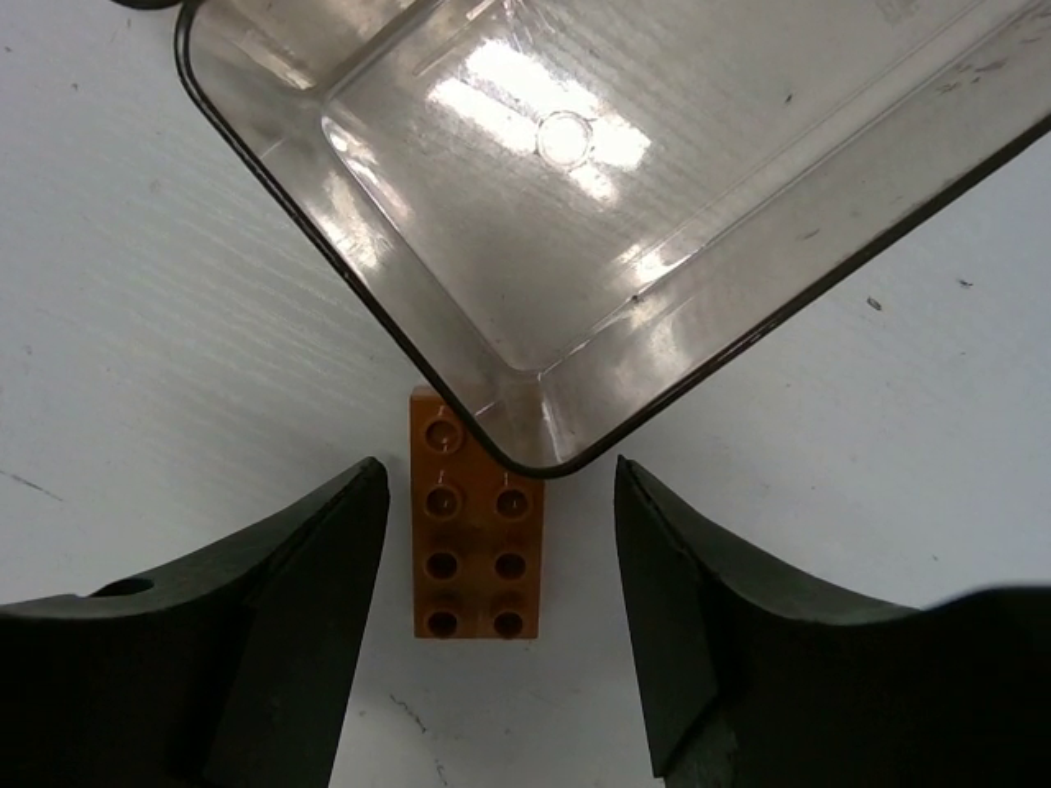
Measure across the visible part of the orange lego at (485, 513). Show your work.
Actual size ~ 3.1 cm
Opposite edges: (413, 513), (542, 513)
Apparent size = 542 - 413 = 129 px
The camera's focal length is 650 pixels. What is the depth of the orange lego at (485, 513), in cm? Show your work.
Depth = focal length * actual size / apparent size = 650 * 3.1 / 129 = 15.6 cm
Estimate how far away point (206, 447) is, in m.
0.156
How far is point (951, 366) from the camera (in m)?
0.157
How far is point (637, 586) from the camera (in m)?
0.118
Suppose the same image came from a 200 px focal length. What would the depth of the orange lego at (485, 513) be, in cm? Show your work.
Depth = focal length * actual size / apparent size = 200 * 3.1 / 129 = 4.8 cm
